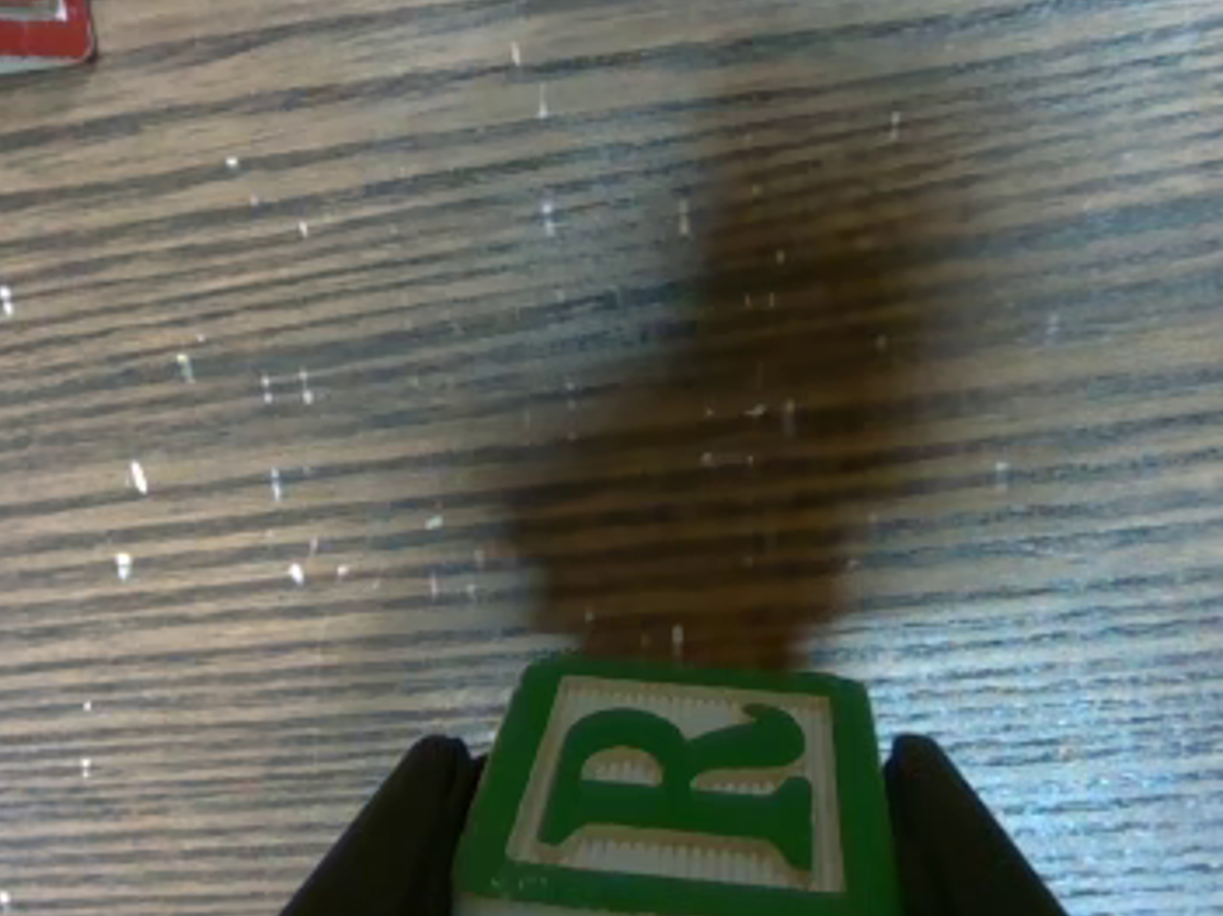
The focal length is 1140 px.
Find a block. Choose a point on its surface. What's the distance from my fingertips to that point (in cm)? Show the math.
Where the fingertips would meet: at (632, 808), depth ≈ 9.5 cm
Block: at (677, 875), depth ≈ 7.4 cm
Ahead = object depth − fingertip depth = 7.4 − 9.5 = -2.1 cm
Right of the fingertips ≈ 0.3 cm
Down from the fingertips ≈ -0.3 cm
Straight-line distance = √(ahead² + right² + down²) = √((-2.1)² + 0.3² + (-0.3)²) = 2.1 cm
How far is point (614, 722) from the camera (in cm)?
8.6
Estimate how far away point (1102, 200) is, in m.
0.100
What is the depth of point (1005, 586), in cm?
11.1
